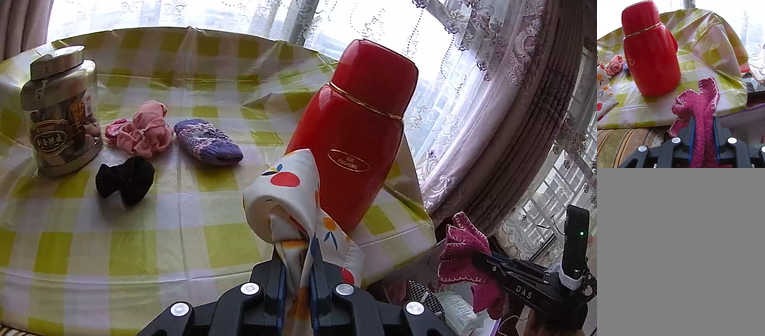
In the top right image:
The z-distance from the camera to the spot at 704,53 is 35.7 cm.
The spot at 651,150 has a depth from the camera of 7.1 cm.
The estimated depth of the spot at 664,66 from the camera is 25.3 cm.
